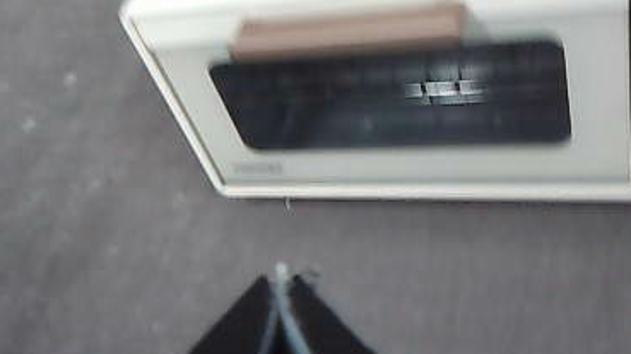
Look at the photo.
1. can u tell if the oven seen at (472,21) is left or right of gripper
Right
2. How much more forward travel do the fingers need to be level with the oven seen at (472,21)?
Roughly 30.4 centimetres
